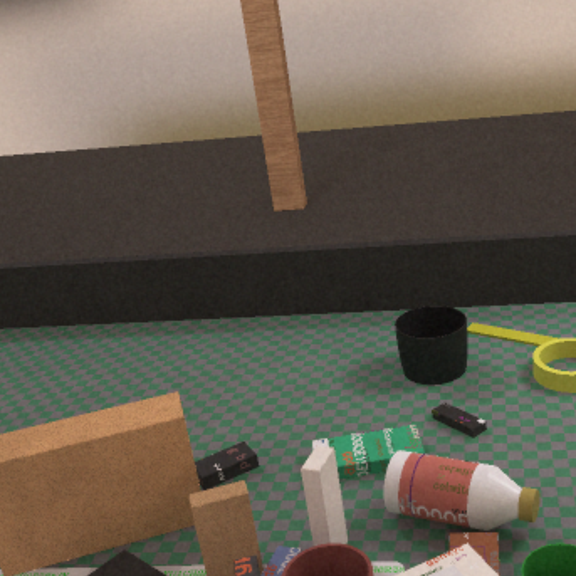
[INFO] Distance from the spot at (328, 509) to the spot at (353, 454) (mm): 153 millimetres
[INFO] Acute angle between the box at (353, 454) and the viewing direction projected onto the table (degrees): 89 deg
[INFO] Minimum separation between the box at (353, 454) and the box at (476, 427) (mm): 37 millimetres
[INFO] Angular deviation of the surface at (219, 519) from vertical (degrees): 0 deg
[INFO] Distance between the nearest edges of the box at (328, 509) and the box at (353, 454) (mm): 90 millimetres
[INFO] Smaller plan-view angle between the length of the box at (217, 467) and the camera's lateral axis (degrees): 27 deg
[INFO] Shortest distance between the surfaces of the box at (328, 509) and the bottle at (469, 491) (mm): 42 millimetres
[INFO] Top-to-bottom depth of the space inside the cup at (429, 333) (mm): 64 millimetres
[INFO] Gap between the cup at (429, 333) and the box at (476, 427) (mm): 59 millimetres
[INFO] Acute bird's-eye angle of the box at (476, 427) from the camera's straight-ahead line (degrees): 33 deg
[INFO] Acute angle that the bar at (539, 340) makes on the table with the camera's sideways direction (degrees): 38 deg
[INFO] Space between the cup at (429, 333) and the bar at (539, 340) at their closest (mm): 61 millimetres
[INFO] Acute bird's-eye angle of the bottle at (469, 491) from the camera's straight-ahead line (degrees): 58 deg
